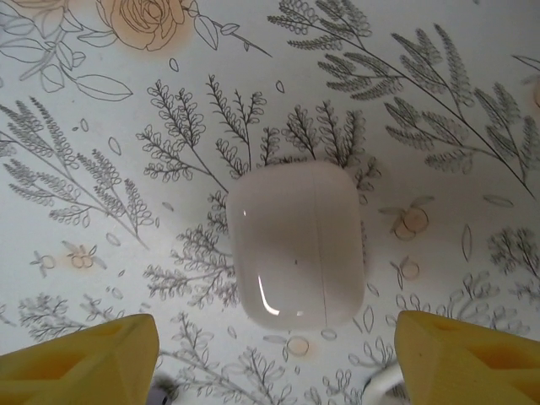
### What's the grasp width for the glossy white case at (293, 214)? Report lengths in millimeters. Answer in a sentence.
In reality, the glossy white case at (293, 214) is 47 mm wide.

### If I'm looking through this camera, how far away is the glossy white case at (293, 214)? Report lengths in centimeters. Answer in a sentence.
The glossy white case at (293, 214) has a depth from the camera of 11.4 cm.

